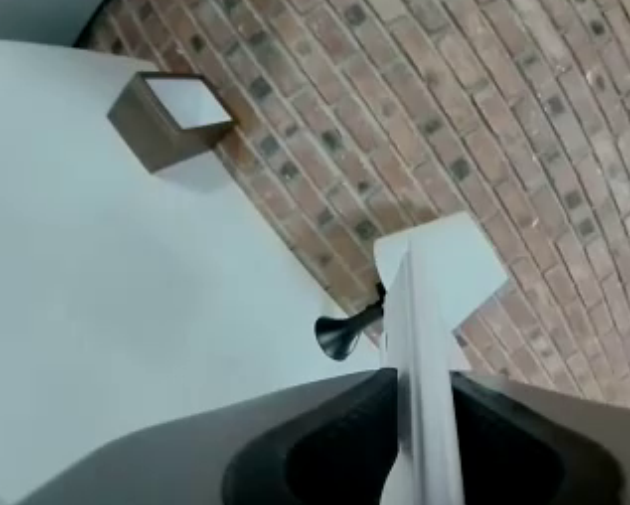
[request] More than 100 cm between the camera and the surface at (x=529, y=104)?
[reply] No.
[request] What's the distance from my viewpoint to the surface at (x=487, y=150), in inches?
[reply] 19 in.
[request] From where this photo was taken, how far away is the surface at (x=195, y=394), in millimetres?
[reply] 365 mm.
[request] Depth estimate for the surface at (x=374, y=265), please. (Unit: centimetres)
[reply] 65 cm.
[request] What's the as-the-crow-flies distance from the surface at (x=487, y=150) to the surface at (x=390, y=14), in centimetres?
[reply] 33 cm.
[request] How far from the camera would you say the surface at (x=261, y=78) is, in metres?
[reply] 0.57 m.
